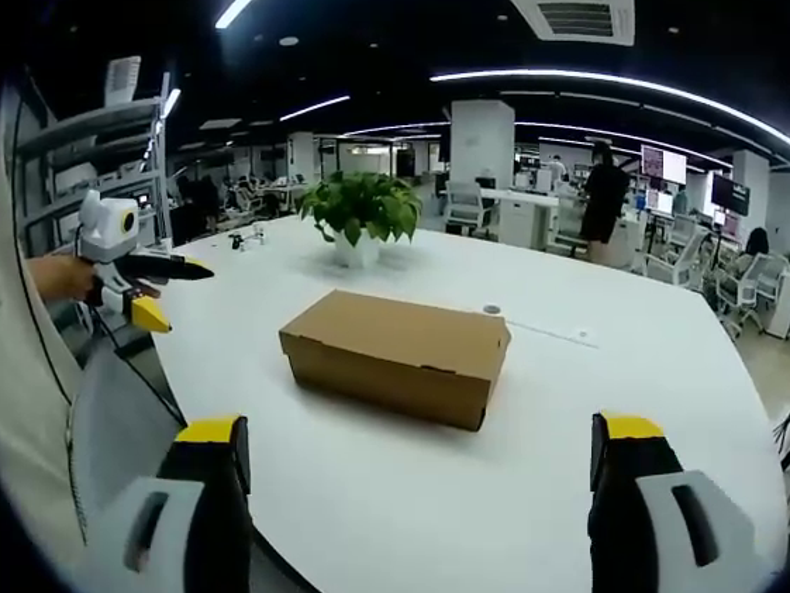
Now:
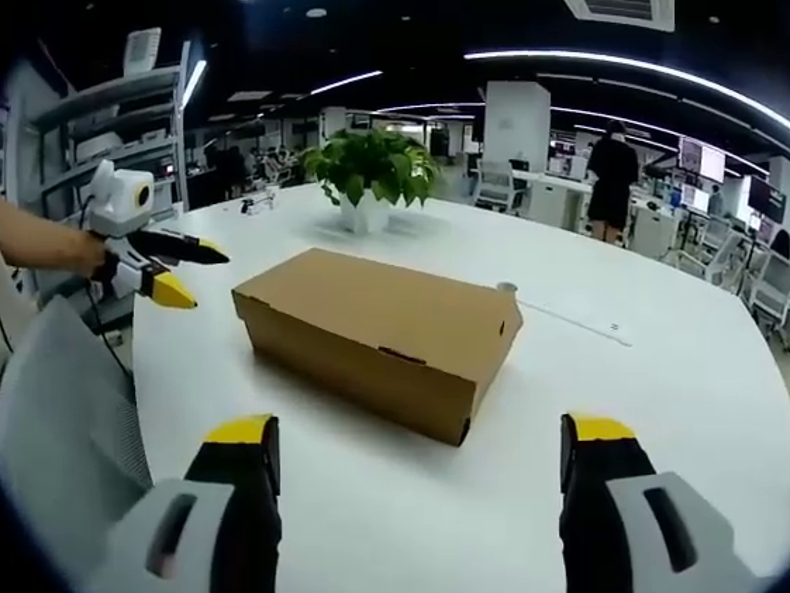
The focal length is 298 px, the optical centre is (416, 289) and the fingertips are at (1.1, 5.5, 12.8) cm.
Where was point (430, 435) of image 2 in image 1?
[454, 425]
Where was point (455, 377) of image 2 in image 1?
[476, 379]
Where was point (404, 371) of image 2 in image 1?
[435, 380]
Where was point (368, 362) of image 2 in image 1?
[404, 377]
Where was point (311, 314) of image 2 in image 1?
[357, 346]
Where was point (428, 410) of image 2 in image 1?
[452, 407]
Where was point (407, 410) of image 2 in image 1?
[435, 409]
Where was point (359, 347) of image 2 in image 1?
[402, 366]
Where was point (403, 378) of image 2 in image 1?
[433, 385]
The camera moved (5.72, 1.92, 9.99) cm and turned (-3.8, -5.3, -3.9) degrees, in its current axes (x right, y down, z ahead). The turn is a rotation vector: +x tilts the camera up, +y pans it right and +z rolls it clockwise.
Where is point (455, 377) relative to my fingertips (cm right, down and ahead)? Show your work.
In image 1: (476, 379)
Lens distortion: small
With the camera's turn undone = (476, 379) rotated by (3.8, 5.3, 3.9) degrees = (498, 364)
Disparity in x = 498 - 455 = 43 px
Pixels from centre = 498 - 416 = 82 px
Depth = (focal length · move right - pixels from centre · move ahead) / disparity = (298 · 5.72 - 82 · 9.99) / 43 = (1704.56 - 819.18) / 43 = 885.38 / 43 = 20.6 cm
Right of the camera ≈ 2.8 cm
Down from the camera ≈ 6.4 cm
Offset = (right, down, depth) - fingertips = (2.8, 6.4, 20.6) - (1.1, 5.5, 12.8) = (1.7, 0.9, 7.8) cm
Between the fingers? no
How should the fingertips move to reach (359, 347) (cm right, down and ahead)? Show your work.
In image 1: (402, 366)
Lens distortion: small
With the camera's turn undone = (402, 366) rotated by (3.8, 5.3, 3.9) degrees = (425, 345)
Disparity in x = 425 - 359 = 66 px
Pixels from centre = 425 - 416 = 9 px
Depth = (focal length · move right - pixels from centre · move ahead) / disparity = (298 · 5.72 - 9 · 9.99) / 66 = (1704.56 - 89.91) / 66 = 1614.65 / 66 = 24.5 cm
Right of the camera ≈ -4.7 cm
Down from the camera ≈ 4.9 cm
Offset = (right, down, depth) - fingertips = (-4.7, 4.9, 24.5) - (1.1, 5.5, 12.8) = (-5.8, -0.6, 11.7) cm
Between the fingers? no
